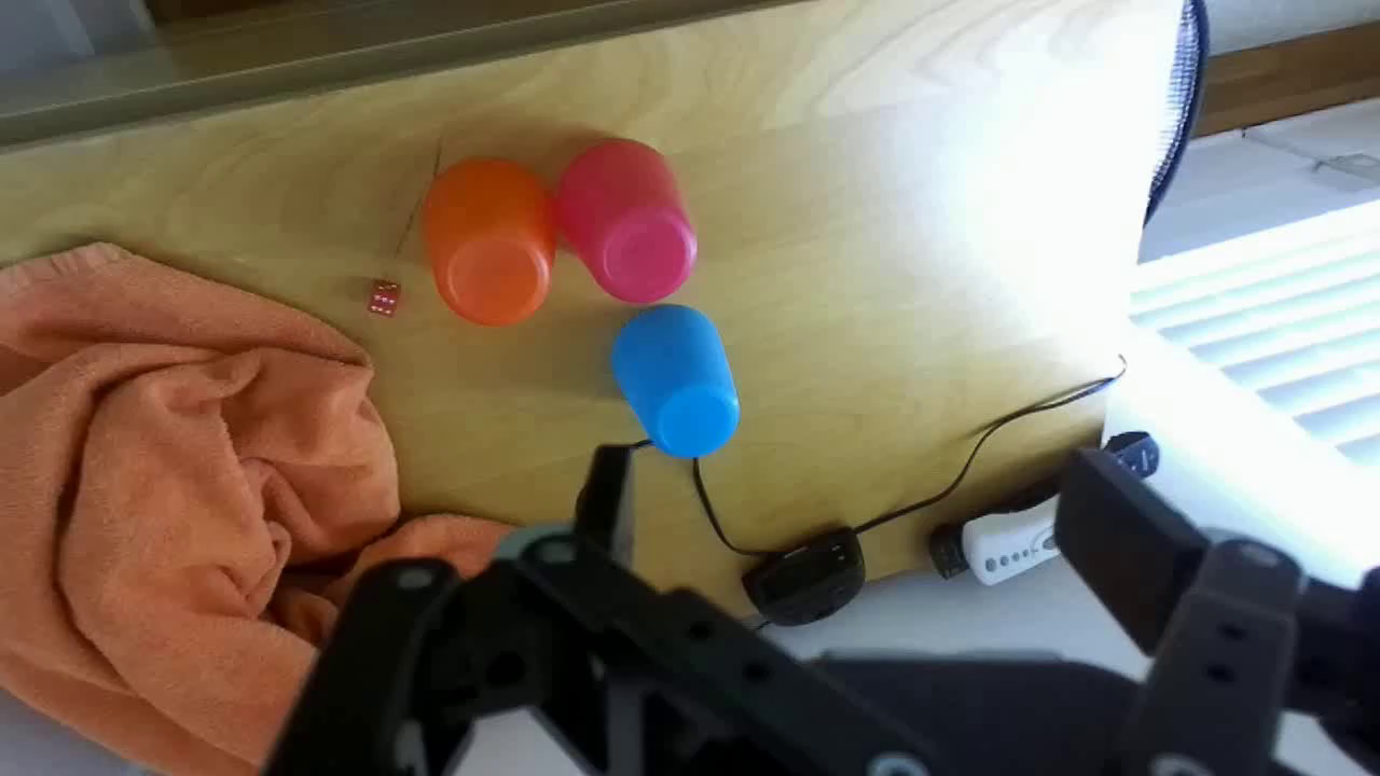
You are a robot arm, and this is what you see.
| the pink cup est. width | 6.6cm. |
